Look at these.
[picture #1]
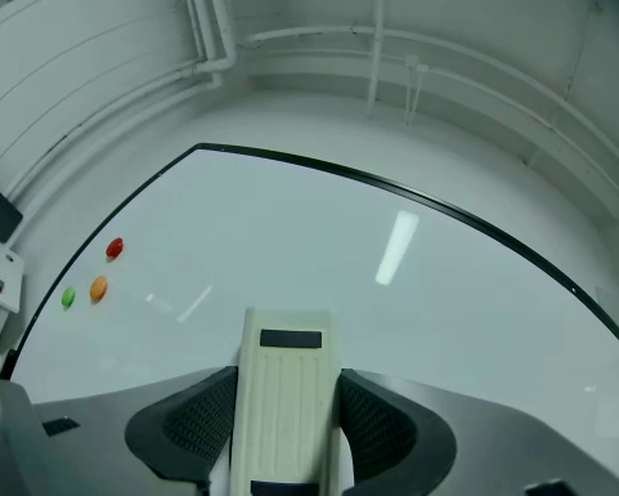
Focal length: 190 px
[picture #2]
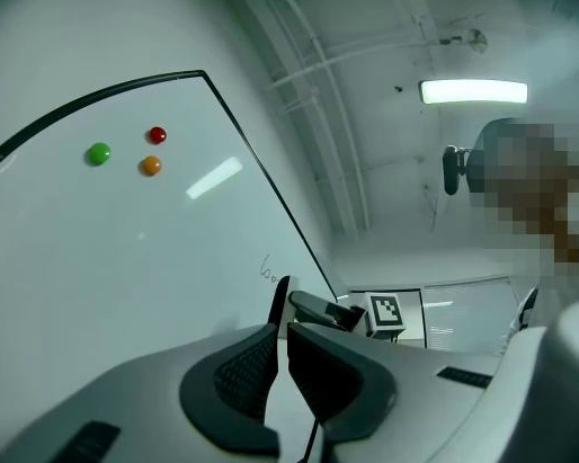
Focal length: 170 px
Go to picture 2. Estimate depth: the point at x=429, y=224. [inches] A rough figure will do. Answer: 94
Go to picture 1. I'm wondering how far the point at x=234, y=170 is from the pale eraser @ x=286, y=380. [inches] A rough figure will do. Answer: 11
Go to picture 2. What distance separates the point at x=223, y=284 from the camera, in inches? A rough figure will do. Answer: 12
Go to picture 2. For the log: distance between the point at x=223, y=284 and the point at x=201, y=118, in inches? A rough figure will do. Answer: 14
